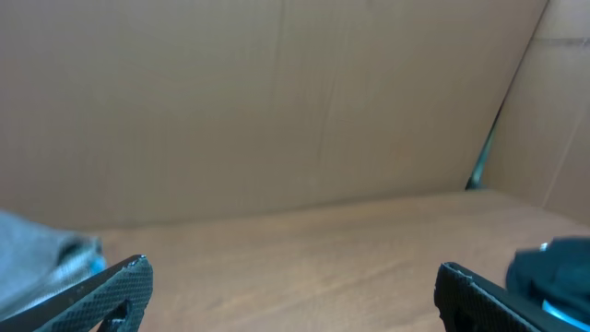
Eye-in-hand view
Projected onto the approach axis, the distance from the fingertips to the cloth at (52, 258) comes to 7.2 inches.
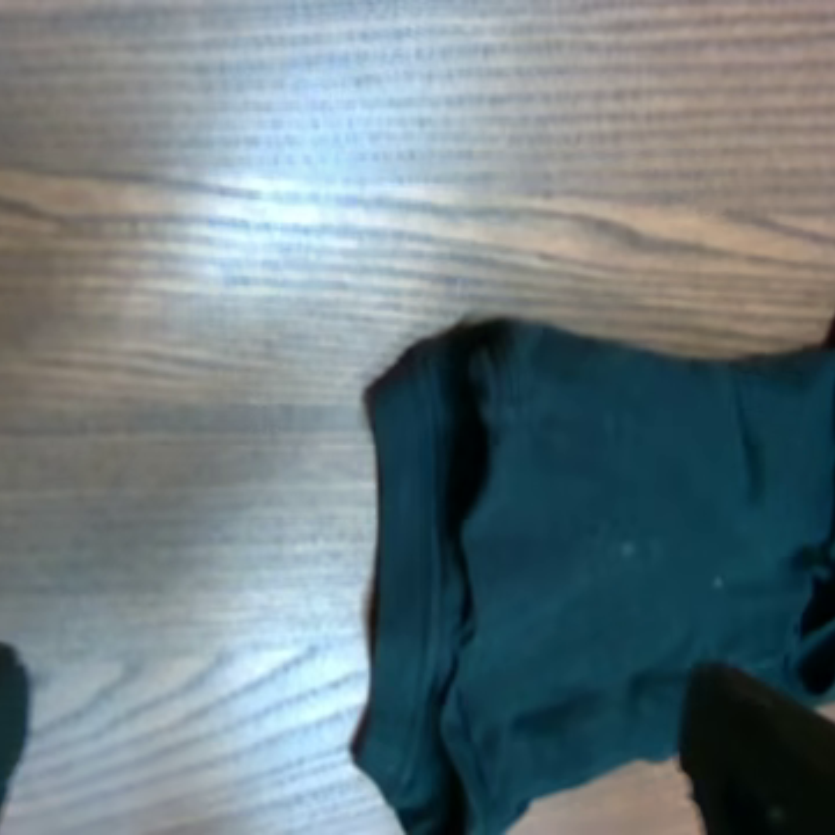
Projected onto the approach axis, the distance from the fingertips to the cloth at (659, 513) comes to 6.7 inches.
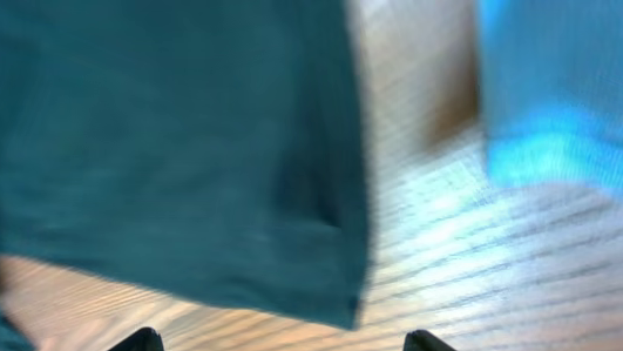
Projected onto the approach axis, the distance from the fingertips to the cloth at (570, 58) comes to 0.7 inches.
